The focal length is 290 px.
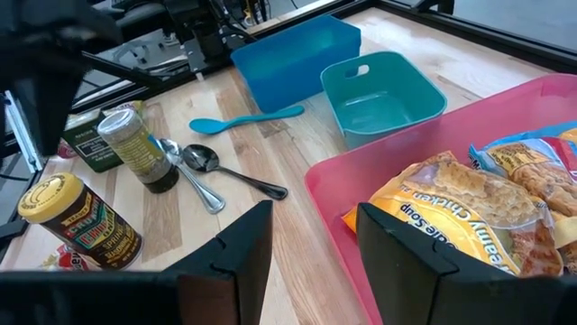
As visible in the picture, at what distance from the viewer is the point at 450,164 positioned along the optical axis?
245 mm

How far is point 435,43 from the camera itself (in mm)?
482

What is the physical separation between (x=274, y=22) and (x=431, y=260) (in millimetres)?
747

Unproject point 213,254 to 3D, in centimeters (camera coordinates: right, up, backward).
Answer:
(-1.7, -2.0, -6.7)

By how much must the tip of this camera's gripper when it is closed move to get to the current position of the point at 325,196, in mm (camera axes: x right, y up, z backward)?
(23, -10, -162)

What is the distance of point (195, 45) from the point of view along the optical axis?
2.213 feet

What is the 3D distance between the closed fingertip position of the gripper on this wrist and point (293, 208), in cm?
20.6

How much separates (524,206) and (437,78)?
273 millimetres

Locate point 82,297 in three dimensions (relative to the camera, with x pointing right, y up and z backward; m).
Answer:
(-0.025, -0.016, -0.035)

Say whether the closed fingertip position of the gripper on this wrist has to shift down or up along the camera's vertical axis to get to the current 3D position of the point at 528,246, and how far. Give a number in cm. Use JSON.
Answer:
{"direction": "down", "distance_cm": 3.2}

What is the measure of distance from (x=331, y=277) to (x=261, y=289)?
0.595 ft

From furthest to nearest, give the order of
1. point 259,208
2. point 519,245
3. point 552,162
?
point 552,162 > point 519,245 > point 259,208

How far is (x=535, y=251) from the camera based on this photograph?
0.178 m

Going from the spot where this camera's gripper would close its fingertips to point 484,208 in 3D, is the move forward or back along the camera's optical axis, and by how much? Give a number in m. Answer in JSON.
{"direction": "forward", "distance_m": 0.100}

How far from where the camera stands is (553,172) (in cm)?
20.4

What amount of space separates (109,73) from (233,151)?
337 millimetres

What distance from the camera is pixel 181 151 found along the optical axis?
1.368 ft

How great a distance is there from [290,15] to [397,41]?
0.303 m

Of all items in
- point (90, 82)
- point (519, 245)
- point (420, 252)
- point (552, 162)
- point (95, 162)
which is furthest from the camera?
point (90, 82)

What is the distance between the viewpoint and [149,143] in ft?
1.149

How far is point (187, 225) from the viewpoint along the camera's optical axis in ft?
1.096

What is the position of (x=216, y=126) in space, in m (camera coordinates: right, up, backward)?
(-0.111, 0.059, -0.454)

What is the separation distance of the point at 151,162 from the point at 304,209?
7.74 inches

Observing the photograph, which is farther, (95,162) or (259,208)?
(95,162)

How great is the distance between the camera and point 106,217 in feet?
0.944

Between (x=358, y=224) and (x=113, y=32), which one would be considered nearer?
(x=358, y=224)

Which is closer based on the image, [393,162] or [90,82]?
[393,162]
